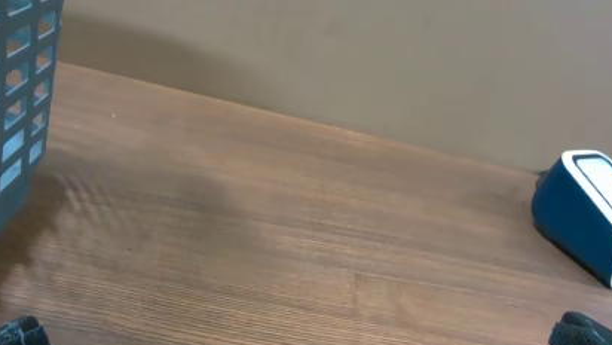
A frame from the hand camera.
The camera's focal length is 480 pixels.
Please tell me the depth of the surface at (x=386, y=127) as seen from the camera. around 639 mm
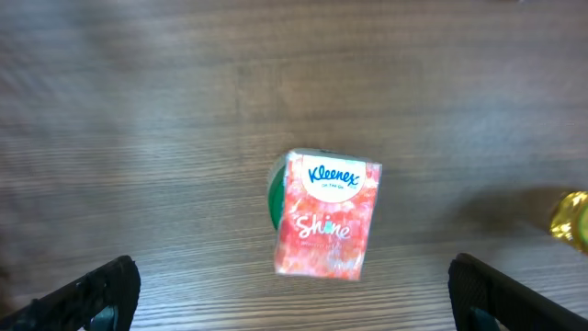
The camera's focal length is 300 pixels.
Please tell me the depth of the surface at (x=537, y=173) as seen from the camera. around 305 mm
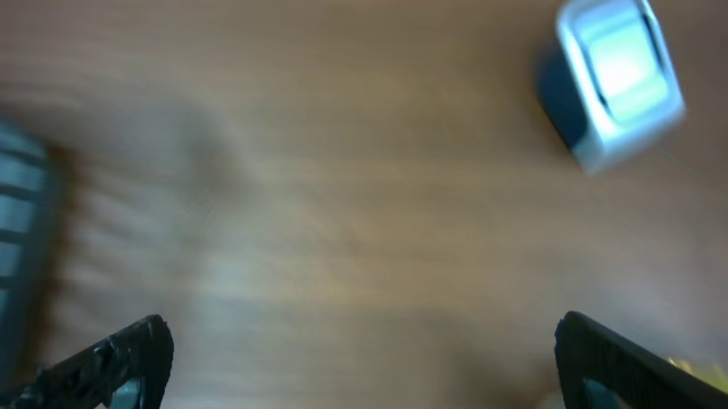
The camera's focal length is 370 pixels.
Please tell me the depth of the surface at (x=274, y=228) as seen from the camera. around 357 mm
